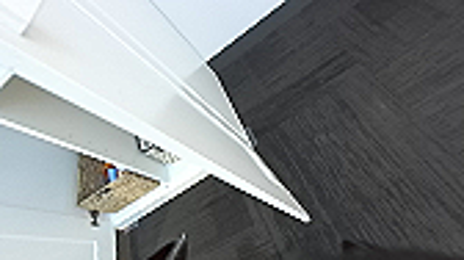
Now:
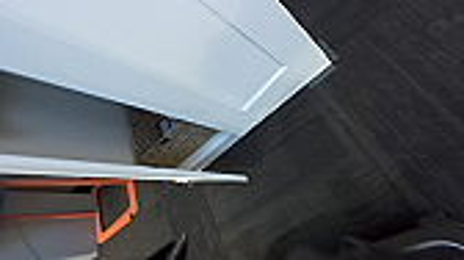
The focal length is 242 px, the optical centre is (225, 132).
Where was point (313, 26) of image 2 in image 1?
[245, 116]
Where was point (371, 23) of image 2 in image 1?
[282, 125]
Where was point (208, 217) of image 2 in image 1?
out of view
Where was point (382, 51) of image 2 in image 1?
[286, 147]
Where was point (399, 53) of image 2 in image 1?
[296, 152]
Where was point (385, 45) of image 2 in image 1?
[288, 144]
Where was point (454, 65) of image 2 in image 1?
[326, 169]
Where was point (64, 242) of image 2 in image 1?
out of view
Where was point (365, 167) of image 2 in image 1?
[264, 237]
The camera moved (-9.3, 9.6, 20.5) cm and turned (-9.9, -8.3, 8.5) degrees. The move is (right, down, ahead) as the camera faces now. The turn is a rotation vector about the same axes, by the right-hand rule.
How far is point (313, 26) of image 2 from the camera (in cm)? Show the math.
Same point in image 1: (245, 116)
Lens distortion: small
Without the rotation = (245, 116) rotated by (9.9, 8.3, -8.5) degrees = (276, 67)
Parallax in y = 67 - 26 = 41 px
Pixels from centre = 67 - 132 = -65 px
Depth = (focal length * move down - pixels from centre * move ahead) / parallax = (242 * 9.6 - (-65) * 20.5) / 41 = (2323.2 - (-1332.5)) / 41 = 3655.7 / 41 = 89.2 cm
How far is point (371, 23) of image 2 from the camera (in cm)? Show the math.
Same point in image 1: (282, 125)
Lens distortion: small
Without the rotation = (282, 125) rotated by (9.9, 8.3, -8.5) degrees = (317, 69)
Parallax in x = 317 - 371 = -54 px
Pixels from centre = 317 - 225 = 92 px
Depth = (focal length * move right - pixels from centre * move ahead) / parallax = (242 * (-9.3) - 92 * 20.5) / (-54) = (-2250.6 - 1886) / (-54) = -4136.6 / (-54) = 76.6 cm
